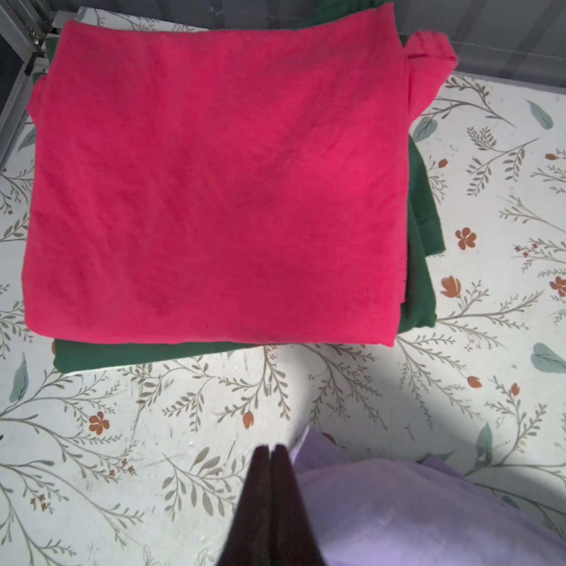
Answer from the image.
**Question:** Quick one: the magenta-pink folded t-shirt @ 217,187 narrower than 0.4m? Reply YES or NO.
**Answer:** YES

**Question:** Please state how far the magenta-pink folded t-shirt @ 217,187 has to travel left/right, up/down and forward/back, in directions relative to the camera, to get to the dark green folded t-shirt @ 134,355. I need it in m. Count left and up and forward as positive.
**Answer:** (0.054, -0.096, 0.012)

